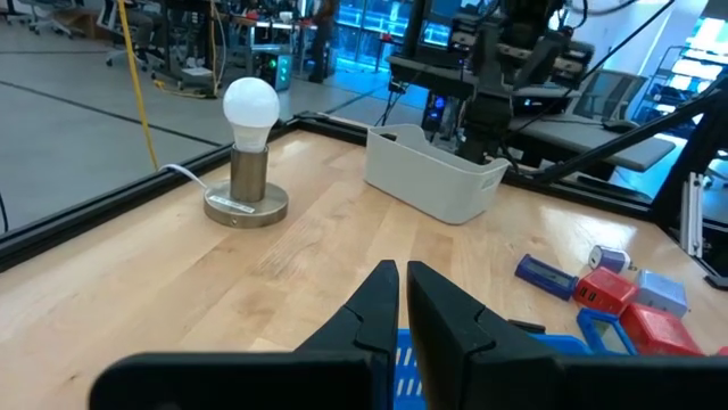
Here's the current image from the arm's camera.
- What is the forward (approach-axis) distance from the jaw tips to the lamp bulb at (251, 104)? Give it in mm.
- 297 mm
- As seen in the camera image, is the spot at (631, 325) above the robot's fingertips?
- No
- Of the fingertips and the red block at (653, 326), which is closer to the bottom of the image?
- The red block at (653, 326)
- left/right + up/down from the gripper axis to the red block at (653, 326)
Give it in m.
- Right: 0.259 m; down: 0.165 m
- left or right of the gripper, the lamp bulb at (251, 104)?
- Left
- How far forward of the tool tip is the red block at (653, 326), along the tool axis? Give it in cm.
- 18.9 cm
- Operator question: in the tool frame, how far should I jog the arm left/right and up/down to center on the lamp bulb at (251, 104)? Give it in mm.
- Left: 130 mm; up: 28 mm
